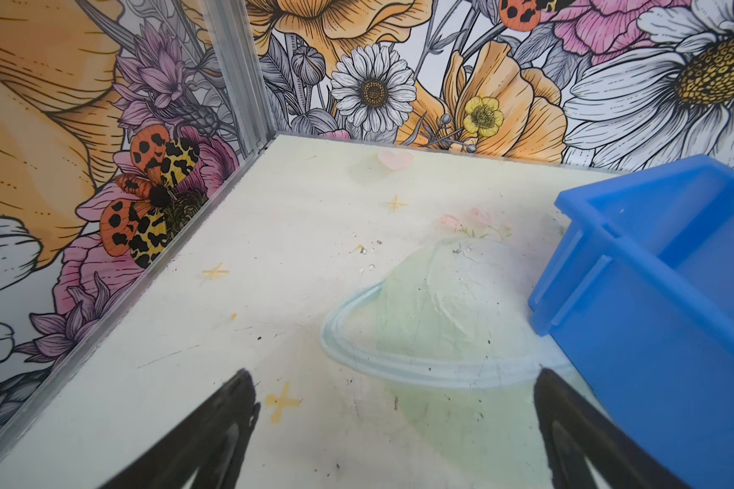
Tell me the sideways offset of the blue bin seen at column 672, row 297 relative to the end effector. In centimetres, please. Right: 13.5cm
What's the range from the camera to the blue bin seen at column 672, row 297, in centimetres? 13.8cm
